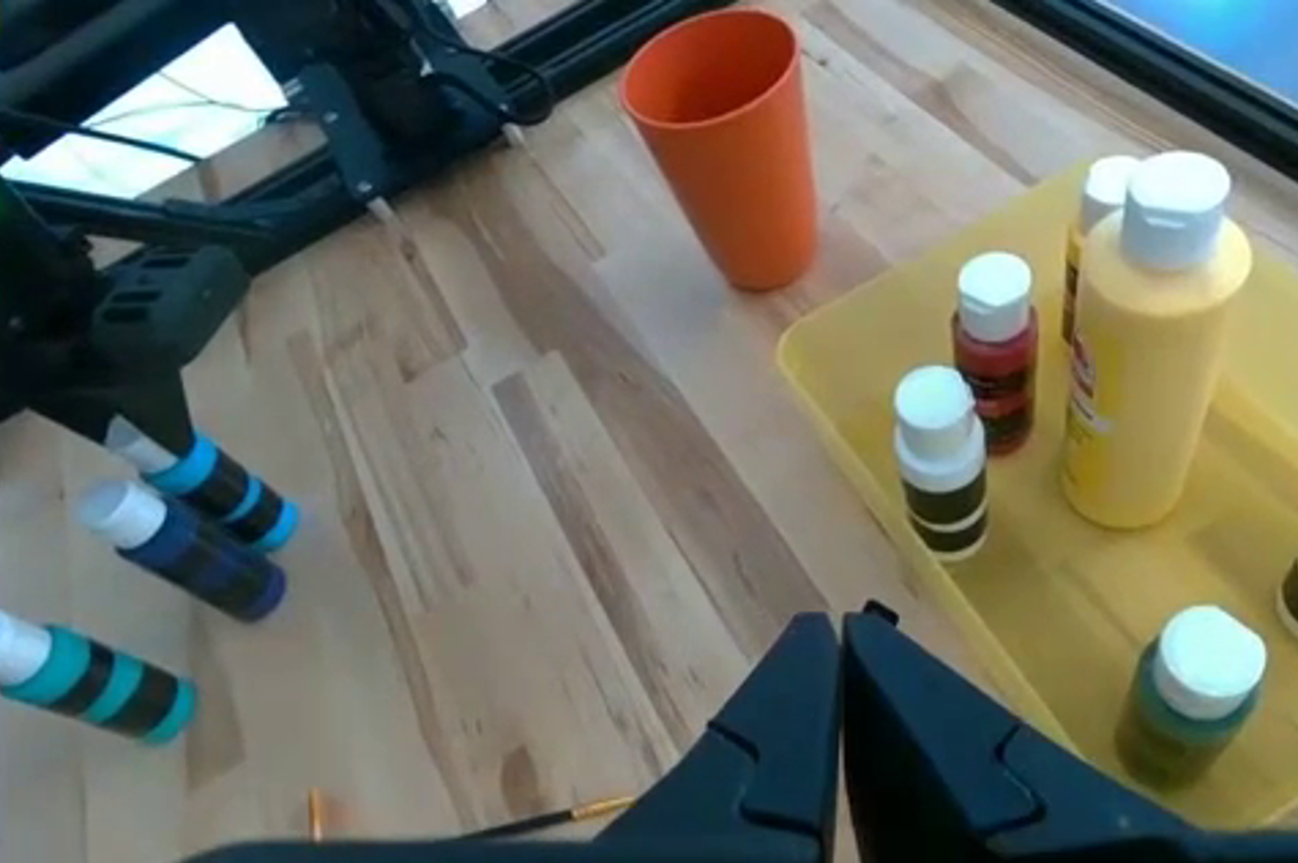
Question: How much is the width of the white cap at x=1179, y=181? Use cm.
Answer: ~2.6 cm.

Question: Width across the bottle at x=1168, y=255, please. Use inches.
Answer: ~1.8 in.

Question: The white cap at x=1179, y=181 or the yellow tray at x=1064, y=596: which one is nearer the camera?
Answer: The white cap.

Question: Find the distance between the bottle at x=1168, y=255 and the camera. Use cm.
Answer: ~25.6 cm.

